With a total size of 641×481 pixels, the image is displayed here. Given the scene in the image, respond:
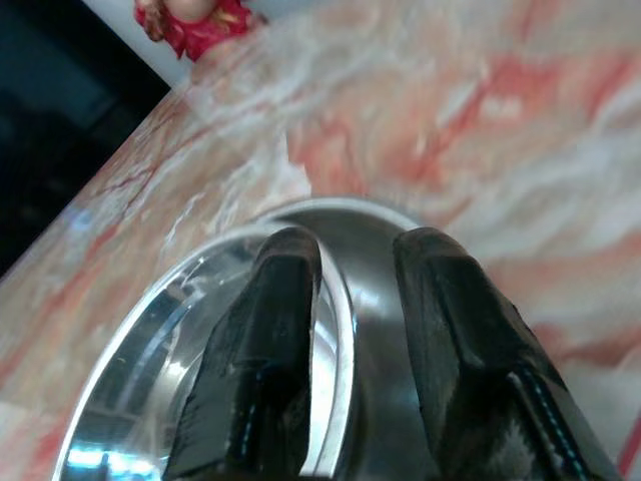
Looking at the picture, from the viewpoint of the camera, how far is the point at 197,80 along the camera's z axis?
0.703m

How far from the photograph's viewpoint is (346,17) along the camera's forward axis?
1.404 feet

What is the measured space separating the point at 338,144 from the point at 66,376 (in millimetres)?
282

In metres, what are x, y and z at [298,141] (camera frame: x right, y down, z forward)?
(-0.018, -0.078, 0.322)

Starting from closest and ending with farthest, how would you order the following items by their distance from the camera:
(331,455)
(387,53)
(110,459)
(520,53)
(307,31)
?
(331,455) < (110,459) < (520,53) < (387,53) < (307,31)

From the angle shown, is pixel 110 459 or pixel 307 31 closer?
pixel 110 459

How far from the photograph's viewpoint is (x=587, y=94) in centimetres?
18.2

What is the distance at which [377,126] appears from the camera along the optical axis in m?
0.269

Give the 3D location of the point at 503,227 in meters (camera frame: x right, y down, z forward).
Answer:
(0.076, -0.005, 0.168)

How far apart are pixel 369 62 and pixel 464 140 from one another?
0.158 meters

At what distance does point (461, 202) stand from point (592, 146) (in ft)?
0.185

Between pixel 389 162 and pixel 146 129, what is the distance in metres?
0.621

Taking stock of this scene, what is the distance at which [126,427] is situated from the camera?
0.173 meters

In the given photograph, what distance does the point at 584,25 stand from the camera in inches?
8.25

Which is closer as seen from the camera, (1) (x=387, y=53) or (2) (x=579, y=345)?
(2) (x=579, y=345)

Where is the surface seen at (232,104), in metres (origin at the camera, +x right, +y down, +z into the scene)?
(-0.107, -0.164, 0.488)

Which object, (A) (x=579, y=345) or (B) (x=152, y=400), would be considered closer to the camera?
(A) (x=579, y=345)

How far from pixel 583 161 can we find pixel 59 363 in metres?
0.407

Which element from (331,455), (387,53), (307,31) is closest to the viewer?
(331,455)

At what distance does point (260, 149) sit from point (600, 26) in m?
0.250

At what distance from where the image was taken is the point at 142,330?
190 mm

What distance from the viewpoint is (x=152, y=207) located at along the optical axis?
0.443 metres

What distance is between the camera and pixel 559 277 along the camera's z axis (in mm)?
142
